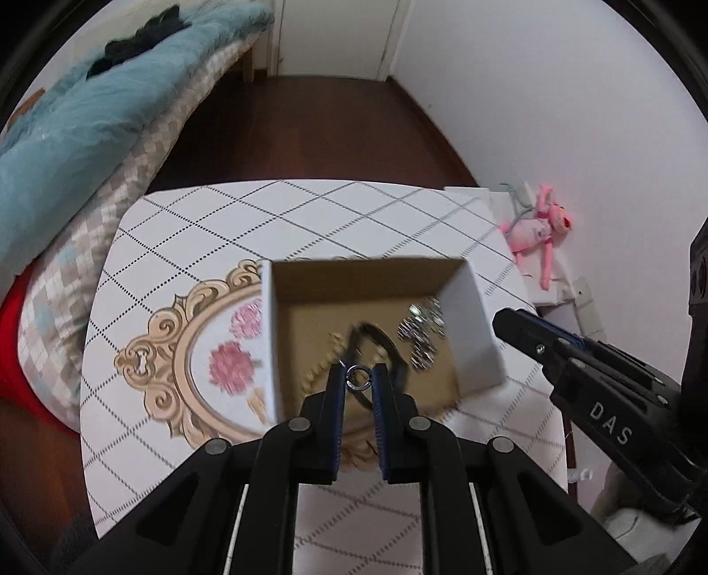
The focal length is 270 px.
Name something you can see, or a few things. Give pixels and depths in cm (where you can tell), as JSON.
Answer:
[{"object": "teal duvet", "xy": [80, 115]}, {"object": "small silver ring", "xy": [357, 378]}, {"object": "pink plush toy", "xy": [538, 230], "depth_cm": 65.3}, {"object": "black band", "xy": [381, 341]}, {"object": "open white cardboard box", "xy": [469, 319], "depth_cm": 23.3}, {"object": "white table", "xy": [310, 221], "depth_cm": 30.5}]

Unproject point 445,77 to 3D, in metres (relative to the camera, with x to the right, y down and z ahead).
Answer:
(0.478, -1.196, 1.030)

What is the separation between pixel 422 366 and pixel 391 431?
185 mm

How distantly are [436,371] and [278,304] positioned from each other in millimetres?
165

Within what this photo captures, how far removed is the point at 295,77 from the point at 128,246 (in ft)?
6.723

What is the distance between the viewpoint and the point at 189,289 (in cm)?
24.1

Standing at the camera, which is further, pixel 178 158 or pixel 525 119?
pixel 178 158

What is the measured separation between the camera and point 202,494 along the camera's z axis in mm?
42

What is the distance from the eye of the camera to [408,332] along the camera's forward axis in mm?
263

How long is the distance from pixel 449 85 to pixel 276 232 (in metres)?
1.397

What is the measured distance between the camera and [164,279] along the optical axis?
23.9 cm

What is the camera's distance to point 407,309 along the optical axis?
0.903ft

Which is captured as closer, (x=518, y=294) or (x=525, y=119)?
(x=518, y=294)

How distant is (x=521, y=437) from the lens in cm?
23.6

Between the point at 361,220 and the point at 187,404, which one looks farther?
the point at 361,220

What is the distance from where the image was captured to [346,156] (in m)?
1.076

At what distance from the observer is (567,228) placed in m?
0.581

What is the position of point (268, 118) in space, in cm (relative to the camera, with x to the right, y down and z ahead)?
(-46.0, -95.8, 113.9)
